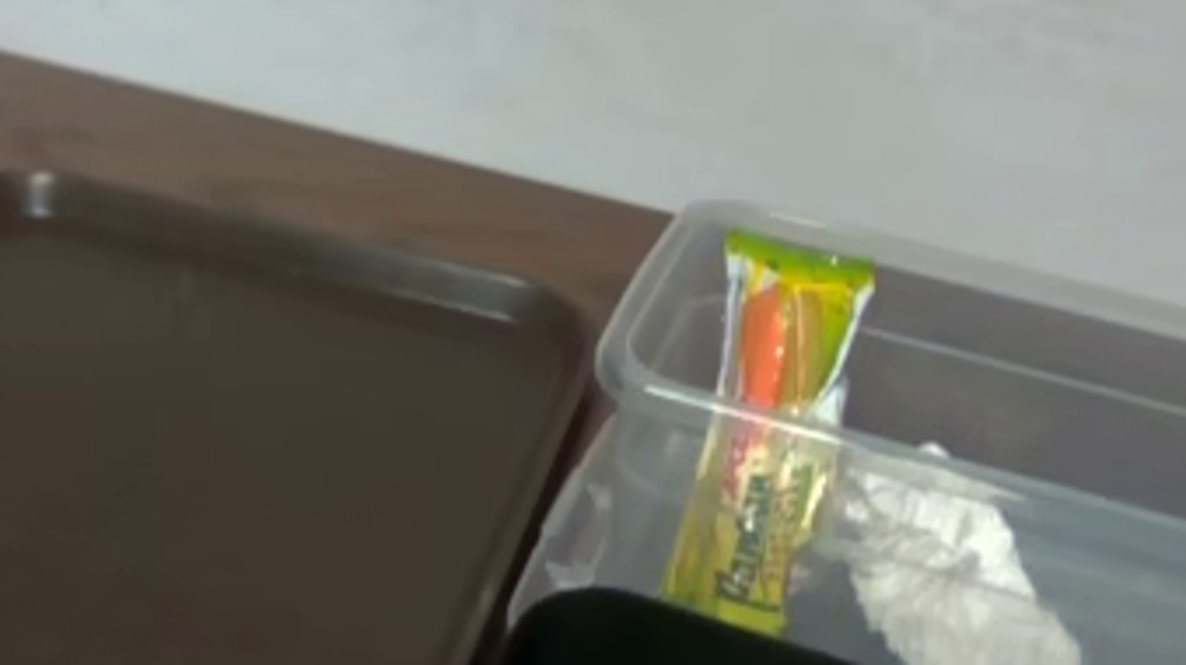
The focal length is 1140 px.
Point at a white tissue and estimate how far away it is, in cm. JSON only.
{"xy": [963, 624], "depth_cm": 32.8}
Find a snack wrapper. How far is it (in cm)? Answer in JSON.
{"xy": [802, 292], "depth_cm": 34.9}
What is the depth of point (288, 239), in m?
0.503
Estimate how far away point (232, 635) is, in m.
0.317
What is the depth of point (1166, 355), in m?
0.388
